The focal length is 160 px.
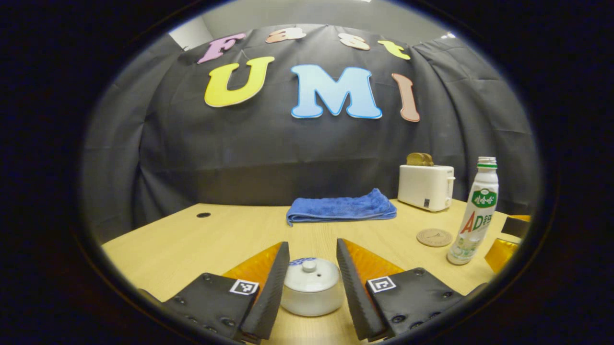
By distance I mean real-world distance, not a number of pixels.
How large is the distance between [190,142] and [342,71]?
2.701 ft

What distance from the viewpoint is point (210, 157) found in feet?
1.903

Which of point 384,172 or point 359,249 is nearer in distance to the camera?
point 359,249

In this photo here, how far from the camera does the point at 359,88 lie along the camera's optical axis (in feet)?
1.828

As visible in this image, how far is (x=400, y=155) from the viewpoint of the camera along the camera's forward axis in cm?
59.3

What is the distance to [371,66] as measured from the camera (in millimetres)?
556

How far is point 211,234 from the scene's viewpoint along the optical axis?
33.6 cm

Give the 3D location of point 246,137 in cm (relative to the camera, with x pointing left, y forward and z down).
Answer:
(25.5, 57.9, -18.3)

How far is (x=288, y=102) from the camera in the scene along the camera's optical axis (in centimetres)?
57.2

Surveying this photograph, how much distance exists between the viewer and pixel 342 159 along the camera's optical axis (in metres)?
0.583

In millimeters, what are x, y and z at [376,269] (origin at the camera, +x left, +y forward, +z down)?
(-46, 78, 71)

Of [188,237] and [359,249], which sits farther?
[188,237]

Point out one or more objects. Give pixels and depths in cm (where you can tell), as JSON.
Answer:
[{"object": "round cork coaster", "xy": [434, 237]}, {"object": "wooden table", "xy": [191, 239], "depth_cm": 28.3}, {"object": "white toaster", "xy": [426, 186], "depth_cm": 42.2}, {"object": "white teapot", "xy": [311, 292], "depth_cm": 9.7}, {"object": "folded blue towel", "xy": [340, 209], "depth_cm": 46.1}, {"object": "white water bottle", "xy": [474, 211]}]

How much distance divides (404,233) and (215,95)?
0.965 m

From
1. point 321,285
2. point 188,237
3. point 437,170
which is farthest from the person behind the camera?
point 437,170

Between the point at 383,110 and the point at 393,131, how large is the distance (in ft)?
0.370

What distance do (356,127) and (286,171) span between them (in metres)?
0.349

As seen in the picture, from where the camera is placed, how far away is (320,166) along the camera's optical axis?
58.7 cm
